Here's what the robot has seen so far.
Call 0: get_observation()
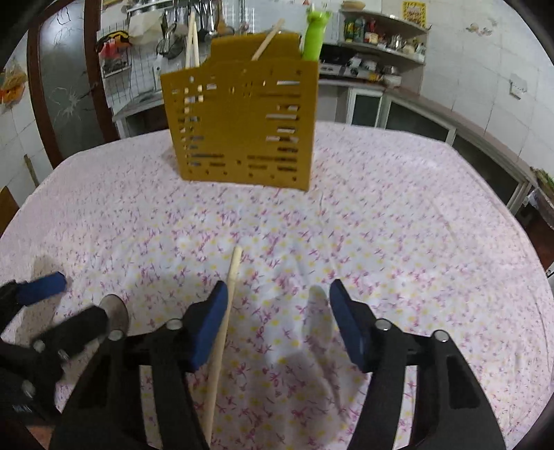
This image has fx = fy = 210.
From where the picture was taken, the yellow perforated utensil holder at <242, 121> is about 18cm away.
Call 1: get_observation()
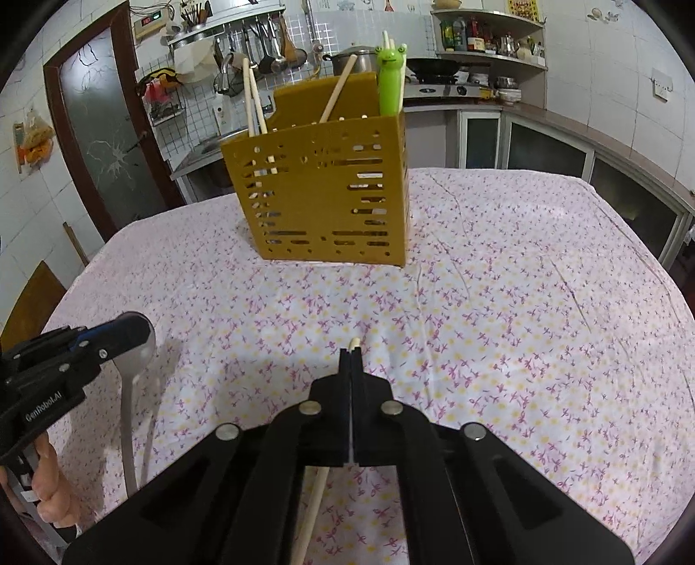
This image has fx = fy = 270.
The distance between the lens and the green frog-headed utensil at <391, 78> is 14cm.
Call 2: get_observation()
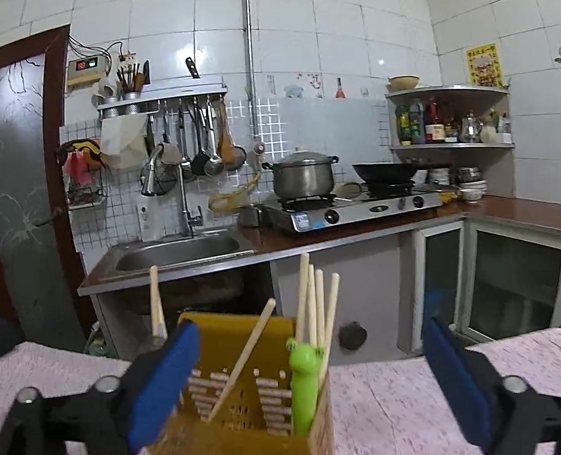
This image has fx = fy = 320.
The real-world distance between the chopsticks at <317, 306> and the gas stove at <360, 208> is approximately 97cm.
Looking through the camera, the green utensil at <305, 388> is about 16cm away.
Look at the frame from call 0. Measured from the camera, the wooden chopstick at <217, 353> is 11cm away.
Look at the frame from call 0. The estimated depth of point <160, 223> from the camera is 18cm.
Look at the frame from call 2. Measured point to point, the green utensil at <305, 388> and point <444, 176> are 181cm apart.
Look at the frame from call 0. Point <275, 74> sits 14cm from the camera.
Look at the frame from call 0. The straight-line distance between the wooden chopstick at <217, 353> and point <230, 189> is 16cm.
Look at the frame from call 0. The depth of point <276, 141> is 19cm.
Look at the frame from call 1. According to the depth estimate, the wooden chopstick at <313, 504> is 11cm from the camera.
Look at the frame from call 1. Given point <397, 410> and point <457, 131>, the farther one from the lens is point <457, 131>.
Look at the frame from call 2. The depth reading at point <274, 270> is 101cm.
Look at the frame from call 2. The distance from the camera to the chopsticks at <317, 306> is 22cm.
